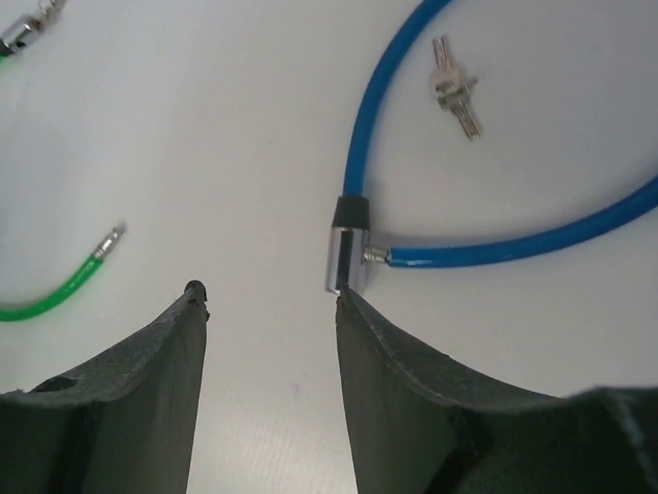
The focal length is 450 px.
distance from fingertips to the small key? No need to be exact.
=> 196 millimetres
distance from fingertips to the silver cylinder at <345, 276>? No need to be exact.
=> 127 millimetres
